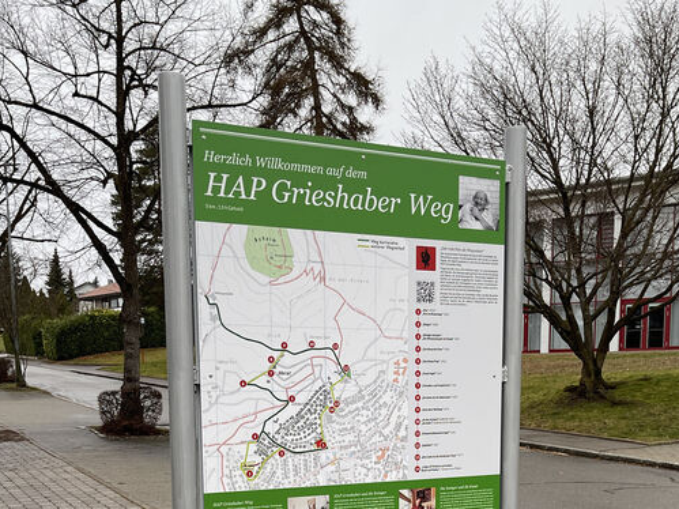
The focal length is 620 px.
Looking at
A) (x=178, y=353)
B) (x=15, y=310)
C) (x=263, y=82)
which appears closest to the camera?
(x=178, y=353)

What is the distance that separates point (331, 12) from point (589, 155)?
7621mm

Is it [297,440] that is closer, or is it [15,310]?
[297,440]

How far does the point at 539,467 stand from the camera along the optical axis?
33.2 ft

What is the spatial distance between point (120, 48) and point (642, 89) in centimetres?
1133

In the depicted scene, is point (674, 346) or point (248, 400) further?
point (674, 346)

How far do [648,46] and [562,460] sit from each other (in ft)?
29.4

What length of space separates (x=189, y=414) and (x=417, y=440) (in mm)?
963

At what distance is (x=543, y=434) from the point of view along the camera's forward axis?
1344cm

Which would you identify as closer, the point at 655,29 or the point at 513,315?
the point at 513,315

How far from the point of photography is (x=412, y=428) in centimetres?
262

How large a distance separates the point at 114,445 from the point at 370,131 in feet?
32.1

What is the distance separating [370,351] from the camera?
8.29ft

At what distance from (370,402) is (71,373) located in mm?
37883

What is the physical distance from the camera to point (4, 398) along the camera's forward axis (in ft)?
70.0

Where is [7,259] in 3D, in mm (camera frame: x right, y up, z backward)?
(-14880, -212, -28466)

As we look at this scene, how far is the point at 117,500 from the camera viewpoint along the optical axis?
767 cm

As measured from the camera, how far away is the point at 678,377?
1770cm

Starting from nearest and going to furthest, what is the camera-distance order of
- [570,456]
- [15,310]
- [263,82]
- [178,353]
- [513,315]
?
[178,353] → [513,315] → [570,456] → [263,82] → [15,310]

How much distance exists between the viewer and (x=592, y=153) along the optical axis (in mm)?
13927

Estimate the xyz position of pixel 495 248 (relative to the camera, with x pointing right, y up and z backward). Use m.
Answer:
(0.70, 0.03, -2.75)

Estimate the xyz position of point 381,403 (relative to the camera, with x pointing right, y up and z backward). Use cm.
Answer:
(17, -61, -255)

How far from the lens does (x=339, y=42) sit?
16.6 m
